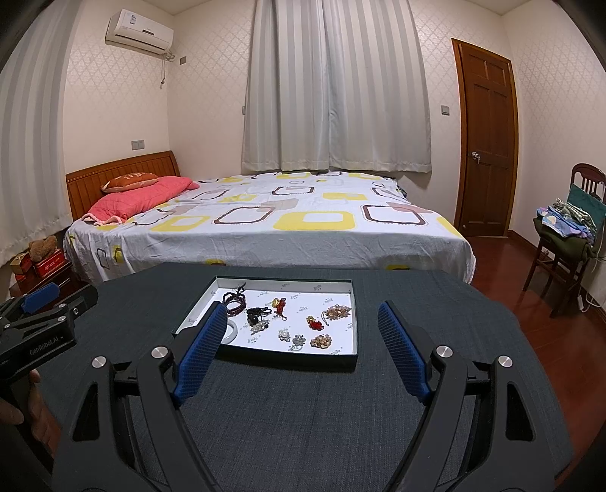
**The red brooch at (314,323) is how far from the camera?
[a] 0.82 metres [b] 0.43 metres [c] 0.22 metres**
[b] 0.43 metres

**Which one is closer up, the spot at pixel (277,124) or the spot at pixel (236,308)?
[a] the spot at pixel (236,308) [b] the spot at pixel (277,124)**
[a] the spot at pixel (236,308)

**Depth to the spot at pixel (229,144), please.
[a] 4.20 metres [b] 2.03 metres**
[b] 2.03 metres

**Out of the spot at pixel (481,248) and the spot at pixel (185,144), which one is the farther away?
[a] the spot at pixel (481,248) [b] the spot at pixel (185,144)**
[b] the spot at pixel (185,144)

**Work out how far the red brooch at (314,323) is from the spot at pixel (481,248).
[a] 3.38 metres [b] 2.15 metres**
[b] 2.15 metres

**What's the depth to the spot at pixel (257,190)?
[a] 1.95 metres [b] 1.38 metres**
[b] 1.38 metres

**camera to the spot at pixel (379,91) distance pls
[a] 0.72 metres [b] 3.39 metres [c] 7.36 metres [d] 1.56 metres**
[d] 1.56 metres

